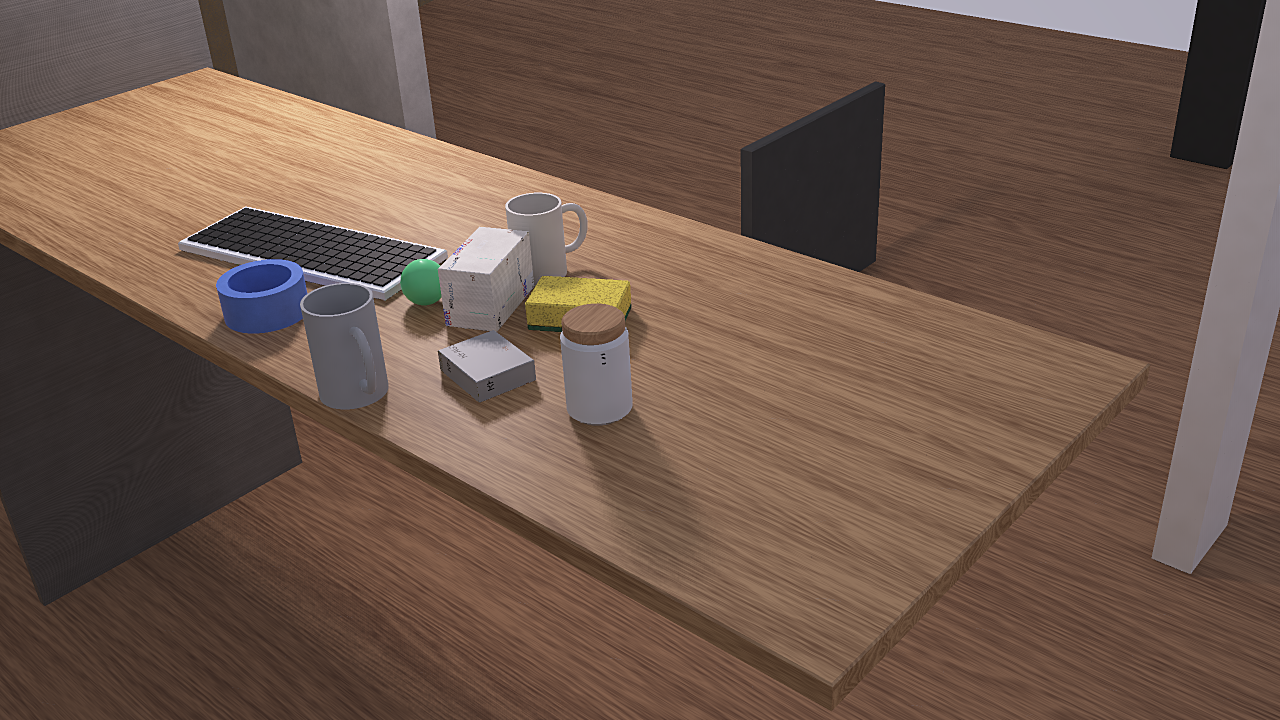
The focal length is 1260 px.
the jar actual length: 0.4 feet
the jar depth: 4.1 feet
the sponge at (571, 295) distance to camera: 4.8 feet
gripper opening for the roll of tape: 0.3 feet
